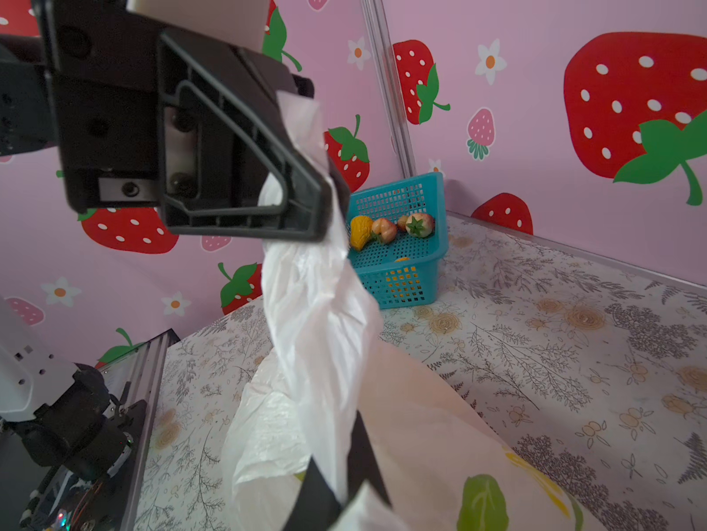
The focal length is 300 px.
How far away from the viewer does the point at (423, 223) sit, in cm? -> 64.2cm.
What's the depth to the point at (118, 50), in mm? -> 90mm.
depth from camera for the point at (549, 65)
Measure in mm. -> 439mm.
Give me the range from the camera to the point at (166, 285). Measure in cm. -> 67.8cm.
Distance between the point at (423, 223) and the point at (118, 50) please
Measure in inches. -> 23.5in.
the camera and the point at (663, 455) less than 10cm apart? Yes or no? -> No.
